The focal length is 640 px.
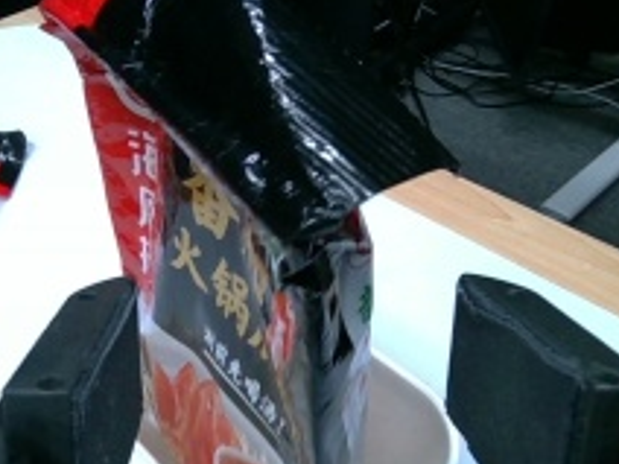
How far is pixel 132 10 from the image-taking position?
0.137 m

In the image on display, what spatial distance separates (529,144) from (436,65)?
0.435m

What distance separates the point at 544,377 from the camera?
0.078m

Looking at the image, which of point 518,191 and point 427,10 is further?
point 427,10

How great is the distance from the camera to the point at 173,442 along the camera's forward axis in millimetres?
225

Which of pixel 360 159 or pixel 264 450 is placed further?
pixel 264 450

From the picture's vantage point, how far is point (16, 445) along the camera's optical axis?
6.4cm

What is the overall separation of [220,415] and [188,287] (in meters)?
0.039

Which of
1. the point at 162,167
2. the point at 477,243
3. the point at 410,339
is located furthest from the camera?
the point at 477,243

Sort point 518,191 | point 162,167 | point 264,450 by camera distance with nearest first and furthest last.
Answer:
point 264,450
point 162,167
point 518,191

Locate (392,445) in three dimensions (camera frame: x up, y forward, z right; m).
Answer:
(-0.070, 0.207, 0.027)

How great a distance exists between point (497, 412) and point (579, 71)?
2.030 meters

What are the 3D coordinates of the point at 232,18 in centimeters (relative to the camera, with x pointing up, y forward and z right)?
(3.6, 10.9, -1.3)

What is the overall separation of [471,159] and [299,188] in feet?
5.228

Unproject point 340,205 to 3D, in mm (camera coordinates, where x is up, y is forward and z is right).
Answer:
(3, 83, 4)

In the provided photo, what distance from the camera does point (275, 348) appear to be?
0.136 meters

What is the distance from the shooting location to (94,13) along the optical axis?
15.0cm

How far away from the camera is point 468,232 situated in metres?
0.414

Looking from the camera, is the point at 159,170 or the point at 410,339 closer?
the point at 159,170

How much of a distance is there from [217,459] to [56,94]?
1.333ft

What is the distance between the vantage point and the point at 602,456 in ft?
0.238

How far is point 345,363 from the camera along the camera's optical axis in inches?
4.52
